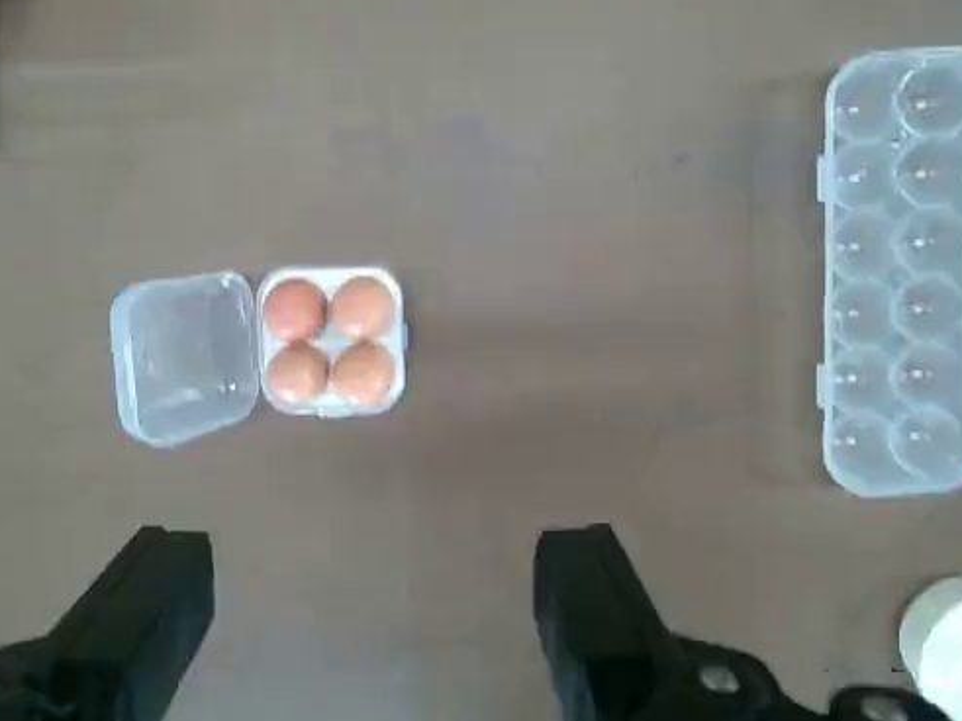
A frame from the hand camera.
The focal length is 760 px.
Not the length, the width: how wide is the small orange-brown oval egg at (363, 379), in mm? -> Approximately 39 millimeters.
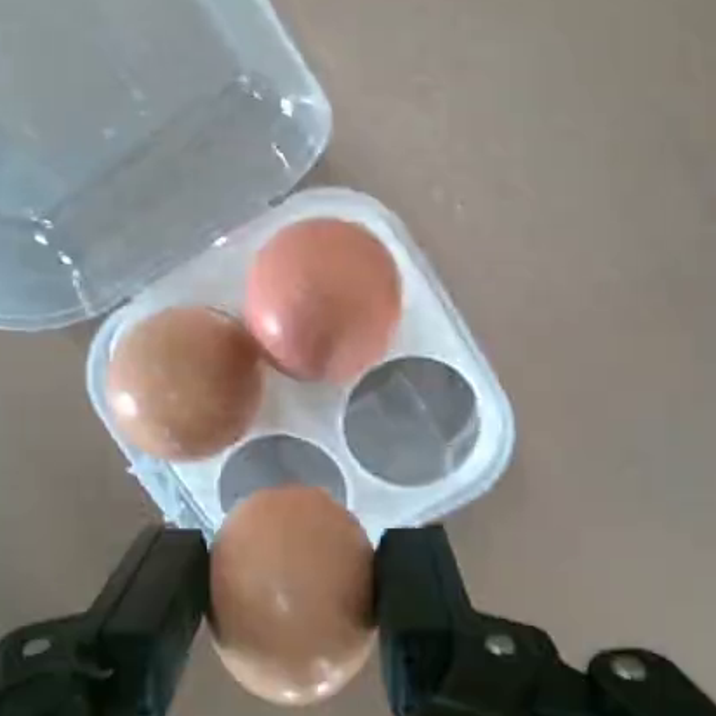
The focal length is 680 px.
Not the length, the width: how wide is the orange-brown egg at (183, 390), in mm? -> Approximately 41 millimeters.
